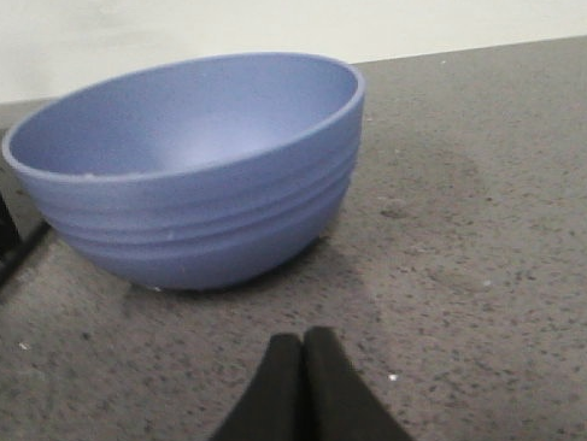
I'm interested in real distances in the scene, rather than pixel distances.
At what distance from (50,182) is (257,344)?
3.63 inches

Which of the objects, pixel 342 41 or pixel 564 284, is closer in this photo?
pixel 564 284

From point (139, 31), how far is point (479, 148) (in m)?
0.354

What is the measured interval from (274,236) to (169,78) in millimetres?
137

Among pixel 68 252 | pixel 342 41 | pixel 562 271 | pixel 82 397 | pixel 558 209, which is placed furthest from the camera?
pixel 342 41

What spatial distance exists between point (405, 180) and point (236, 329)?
0.138 m

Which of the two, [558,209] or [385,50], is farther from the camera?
[385,50]

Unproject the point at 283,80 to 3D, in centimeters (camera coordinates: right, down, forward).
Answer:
(-0.5, -7.1, 29.6)

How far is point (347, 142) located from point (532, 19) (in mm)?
395

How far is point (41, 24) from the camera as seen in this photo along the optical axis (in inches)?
21.81

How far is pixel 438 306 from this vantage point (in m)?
0.225

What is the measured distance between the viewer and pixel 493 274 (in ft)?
0.780

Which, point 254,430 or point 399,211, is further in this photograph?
point 399,211

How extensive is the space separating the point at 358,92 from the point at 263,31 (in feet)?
1.140

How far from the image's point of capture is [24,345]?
0.243 meters

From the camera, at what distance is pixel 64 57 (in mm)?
568

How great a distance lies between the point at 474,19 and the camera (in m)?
0.530

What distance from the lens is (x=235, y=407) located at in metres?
0.086

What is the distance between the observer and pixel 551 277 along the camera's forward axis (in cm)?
23.1

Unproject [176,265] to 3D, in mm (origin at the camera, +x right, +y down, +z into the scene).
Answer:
(-42, 16, 212)

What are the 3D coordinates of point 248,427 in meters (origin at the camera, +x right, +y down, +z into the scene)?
(-0.006, 0.028, 0.080)

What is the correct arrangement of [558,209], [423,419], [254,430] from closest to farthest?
[254,430], [423,419], [558,209]

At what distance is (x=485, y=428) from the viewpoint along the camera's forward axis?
175mm
